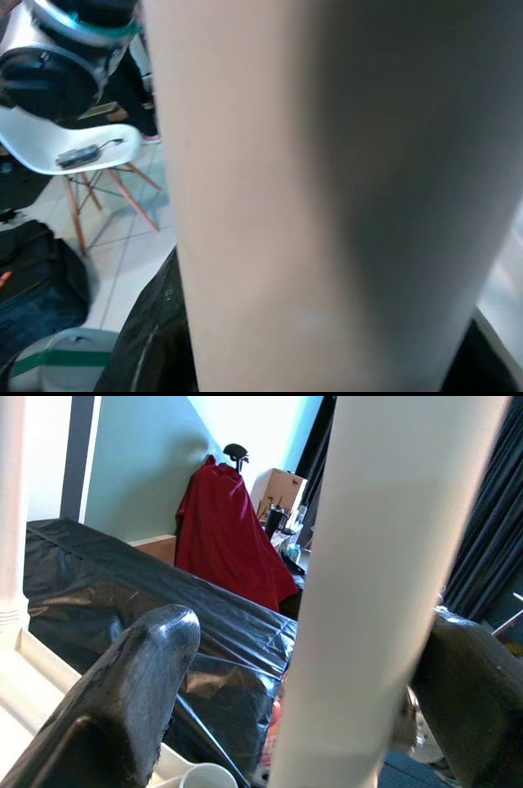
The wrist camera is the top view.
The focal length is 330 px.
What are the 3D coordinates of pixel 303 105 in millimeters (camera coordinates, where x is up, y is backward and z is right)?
(12, -44, 6)

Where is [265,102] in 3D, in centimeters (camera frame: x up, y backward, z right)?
(1.2, -4.5, 0.1)

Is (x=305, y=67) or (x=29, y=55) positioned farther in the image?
(x=29, y=55)

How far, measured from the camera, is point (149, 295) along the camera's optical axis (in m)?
0.067

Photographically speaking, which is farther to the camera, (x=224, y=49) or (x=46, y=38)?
(x=46, y=38)

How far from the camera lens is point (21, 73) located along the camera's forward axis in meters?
0.214

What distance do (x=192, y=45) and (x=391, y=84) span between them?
27mm

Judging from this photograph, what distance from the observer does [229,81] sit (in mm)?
45

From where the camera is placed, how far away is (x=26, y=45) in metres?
0.208

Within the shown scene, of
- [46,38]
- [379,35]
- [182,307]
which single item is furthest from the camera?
[46,38]

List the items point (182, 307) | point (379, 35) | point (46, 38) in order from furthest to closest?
point (46, 38) > point (182, 307) > point (379, 35)

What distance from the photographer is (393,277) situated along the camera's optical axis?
0.053m

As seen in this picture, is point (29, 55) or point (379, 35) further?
point (29, 55)

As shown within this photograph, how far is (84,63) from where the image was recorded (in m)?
0.220

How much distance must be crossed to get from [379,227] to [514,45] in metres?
0.028

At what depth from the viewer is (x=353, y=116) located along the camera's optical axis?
0.144 ft

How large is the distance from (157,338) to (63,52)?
22.2 centimetres

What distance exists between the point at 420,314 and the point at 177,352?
4.4 cm

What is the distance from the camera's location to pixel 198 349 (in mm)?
61

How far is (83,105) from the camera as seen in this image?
24.0 centimetres

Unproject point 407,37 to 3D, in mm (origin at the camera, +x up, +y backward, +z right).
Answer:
(19, -41, 18)

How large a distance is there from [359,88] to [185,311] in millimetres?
48
